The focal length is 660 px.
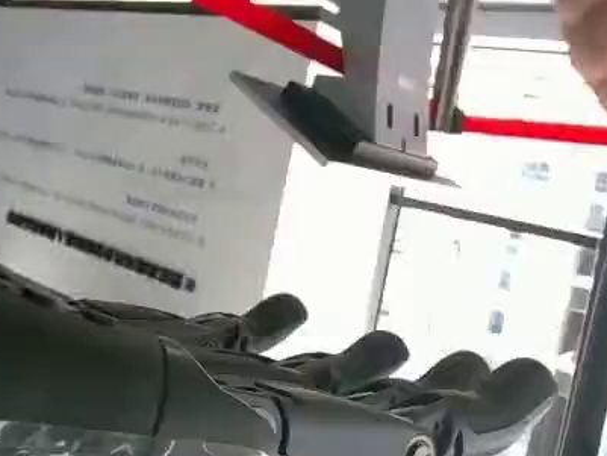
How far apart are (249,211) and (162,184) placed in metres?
0.565

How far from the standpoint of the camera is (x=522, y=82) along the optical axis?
3484 mm

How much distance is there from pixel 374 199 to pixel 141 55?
145.0cm

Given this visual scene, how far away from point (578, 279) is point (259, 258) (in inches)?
62.50

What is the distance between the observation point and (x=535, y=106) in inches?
135.84

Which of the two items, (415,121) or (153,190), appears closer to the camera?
(415,121)

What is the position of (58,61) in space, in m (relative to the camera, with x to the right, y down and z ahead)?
(-1.388, -0.956, 3.866)

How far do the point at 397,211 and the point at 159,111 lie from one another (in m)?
1.419

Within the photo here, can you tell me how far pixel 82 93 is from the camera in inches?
147.02

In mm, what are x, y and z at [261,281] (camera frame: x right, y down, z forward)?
(-179, 233, 2968)

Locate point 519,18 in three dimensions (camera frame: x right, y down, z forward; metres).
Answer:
(1.089, -1.053, 3.151)

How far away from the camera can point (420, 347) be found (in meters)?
3.674

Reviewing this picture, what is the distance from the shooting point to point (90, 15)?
12.353 feet

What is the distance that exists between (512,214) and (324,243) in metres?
1.018

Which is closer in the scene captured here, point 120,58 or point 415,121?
point 415,121

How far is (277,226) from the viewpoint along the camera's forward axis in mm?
2946

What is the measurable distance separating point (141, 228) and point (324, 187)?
3.133ft

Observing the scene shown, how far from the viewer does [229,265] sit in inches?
121.05

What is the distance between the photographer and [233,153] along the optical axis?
10.223 feet

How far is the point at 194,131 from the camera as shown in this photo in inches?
128.32
